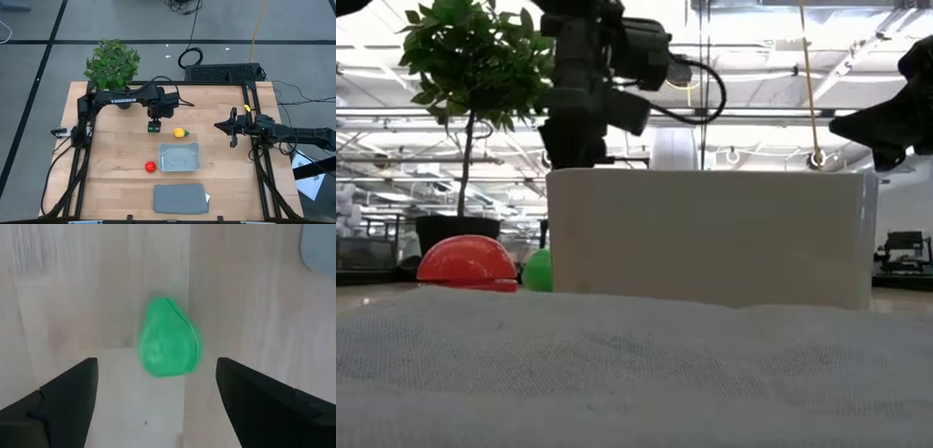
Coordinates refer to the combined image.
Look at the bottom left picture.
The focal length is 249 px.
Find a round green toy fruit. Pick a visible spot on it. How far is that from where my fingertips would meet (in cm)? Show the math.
Where the fingertips would meet: at (160, 371), depth: about 11.0 cm
Round green toy fruit: at (168, 337), depth: about 17.2 cm
Forward = object depth - fingertip depth = 17.2 - 11.0 = 6.2 cm
Right of the fingertips: about 1.2 cm
Down from the fingertips: about -1.2 cm
Straight-line distance = sqrt(forward^2 + right^2 + down^2) = sqrt(6.2^2 + 1.2^2 + (-1.2)^2) = 6.4 cm
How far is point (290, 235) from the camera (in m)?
0.184
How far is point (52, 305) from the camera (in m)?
0.205
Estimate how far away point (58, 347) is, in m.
0.218
